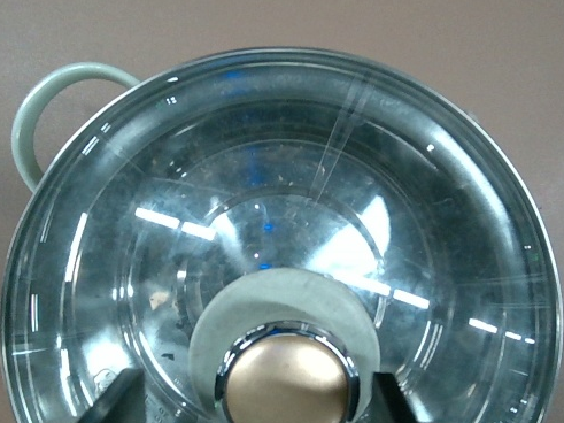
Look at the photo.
copper knob (x, y): [288, 389]
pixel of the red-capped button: Red-capped button not found
Distance (point [431, 168], point [242, 122]): 9 cm
3D distance between point [474, 46] and point [310, 338]: 28 cm
